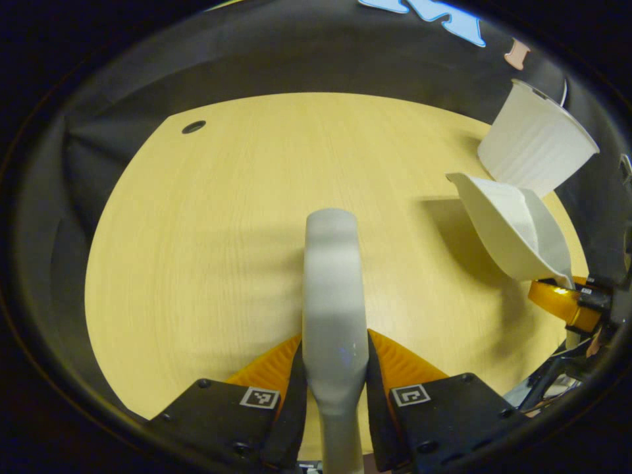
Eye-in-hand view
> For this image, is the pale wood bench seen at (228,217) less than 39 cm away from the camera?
Yes
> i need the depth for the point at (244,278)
~18.9 cm
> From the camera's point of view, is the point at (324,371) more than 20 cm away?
No
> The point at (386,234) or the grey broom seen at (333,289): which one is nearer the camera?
The grey broom seen at (333,289)
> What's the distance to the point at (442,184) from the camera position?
~25.2 cm
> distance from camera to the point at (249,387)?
~6.7 cm
